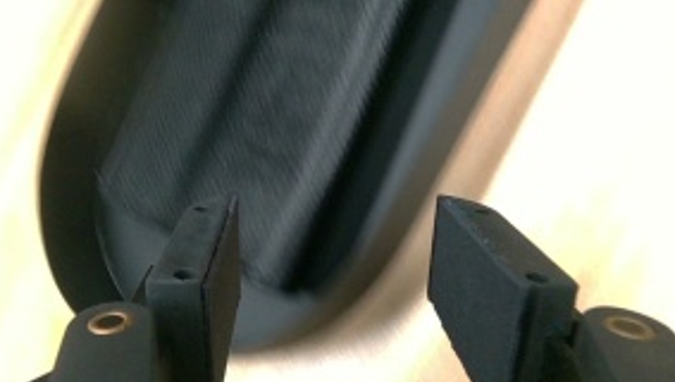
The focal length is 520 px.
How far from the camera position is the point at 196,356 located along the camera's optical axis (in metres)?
0.075

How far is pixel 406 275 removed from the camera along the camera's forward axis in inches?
6.38

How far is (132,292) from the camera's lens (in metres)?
0.199

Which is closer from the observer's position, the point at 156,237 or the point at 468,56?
the point at 468,56

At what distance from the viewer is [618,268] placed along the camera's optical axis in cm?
14.1

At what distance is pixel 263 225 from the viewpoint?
0.167m

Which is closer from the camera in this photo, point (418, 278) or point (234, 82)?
point (418, 278)

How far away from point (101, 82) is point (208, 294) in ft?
0.570

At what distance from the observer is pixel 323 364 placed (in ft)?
0.543

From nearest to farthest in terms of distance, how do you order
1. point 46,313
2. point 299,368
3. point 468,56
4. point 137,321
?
1. point 137,321
2. point 468,56
3. point 299,368
4. point 46,313

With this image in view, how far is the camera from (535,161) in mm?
156

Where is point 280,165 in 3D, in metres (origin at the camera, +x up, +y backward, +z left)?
(0.008, -0.171, 0.019)

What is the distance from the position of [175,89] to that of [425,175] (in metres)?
0.110

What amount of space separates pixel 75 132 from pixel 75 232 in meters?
0.043

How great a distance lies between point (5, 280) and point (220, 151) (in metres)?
0.145

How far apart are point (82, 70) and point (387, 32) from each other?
0.421 feet

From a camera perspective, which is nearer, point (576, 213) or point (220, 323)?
point (220, 323)

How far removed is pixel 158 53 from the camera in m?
0.221

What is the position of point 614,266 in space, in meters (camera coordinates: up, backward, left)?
(-0.020, -0.141, -0.071)

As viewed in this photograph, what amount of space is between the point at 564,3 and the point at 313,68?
7.8cm

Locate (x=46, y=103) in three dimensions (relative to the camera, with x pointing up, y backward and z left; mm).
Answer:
(46, -259, 153)

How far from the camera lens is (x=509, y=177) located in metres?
0.157

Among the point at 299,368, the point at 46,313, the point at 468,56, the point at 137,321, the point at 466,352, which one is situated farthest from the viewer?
the point at 46,313
